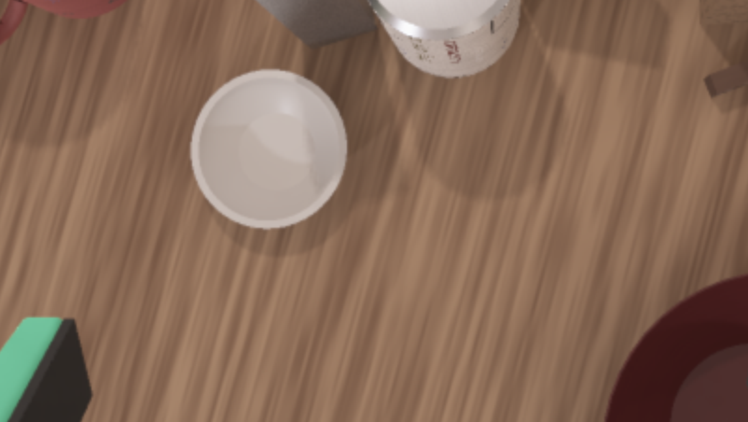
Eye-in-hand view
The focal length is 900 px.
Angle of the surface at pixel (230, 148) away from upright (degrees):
53°
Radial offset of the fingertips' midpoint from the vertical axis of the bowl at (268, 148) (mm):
133 mm
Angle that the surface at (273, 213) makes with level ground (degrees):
47°
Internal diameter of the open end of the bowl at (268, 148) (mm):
78 mm
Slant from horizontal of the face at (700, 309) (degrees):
57°
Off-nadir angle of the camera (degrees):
9°
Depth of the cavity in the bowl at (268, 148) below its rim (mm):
18 mm
